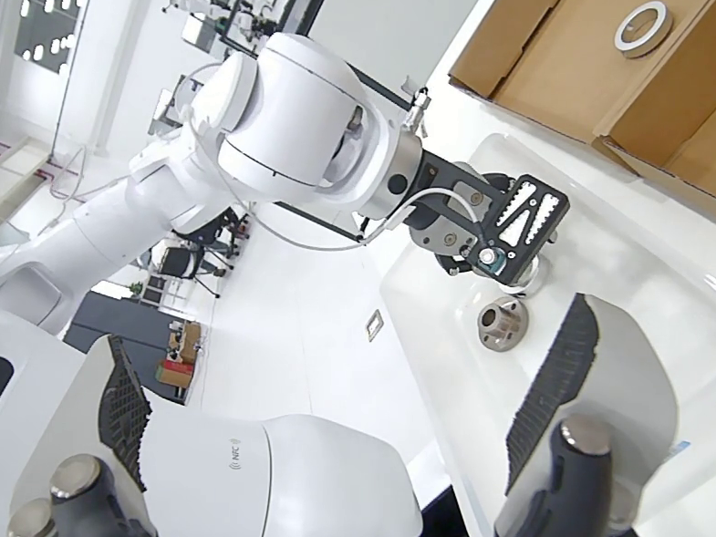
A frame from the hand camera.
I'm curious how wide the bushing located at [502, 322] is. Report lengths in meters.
0.05 m
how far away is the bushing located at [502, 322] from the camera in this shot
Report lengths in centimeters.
41 cm
